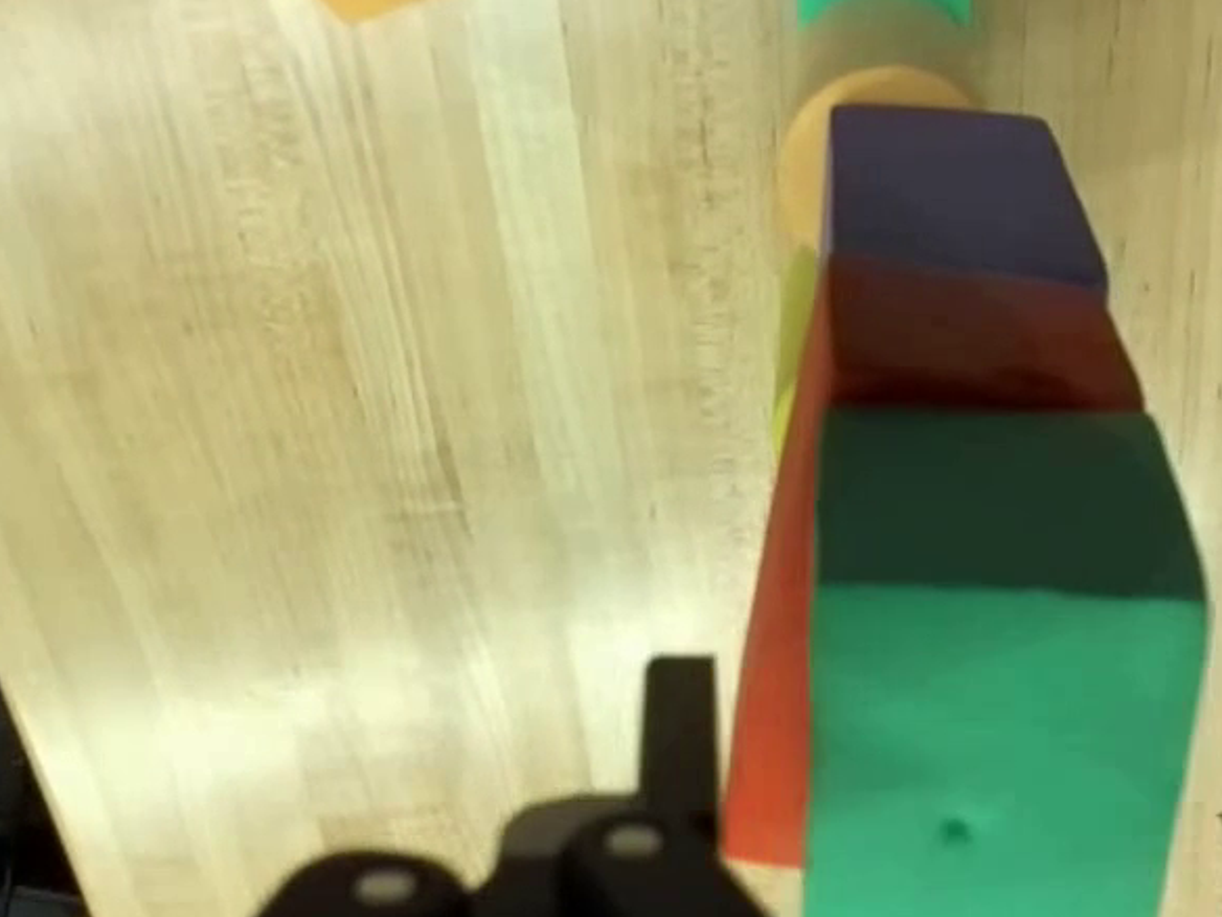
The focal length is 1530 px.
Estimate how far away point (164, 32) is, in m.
0.420
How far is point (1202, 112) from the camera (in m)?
0.412
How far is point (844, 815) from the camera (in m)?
0.156
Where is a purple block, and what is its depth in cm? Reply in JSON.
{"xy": [951, 193], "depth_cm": 22.5}
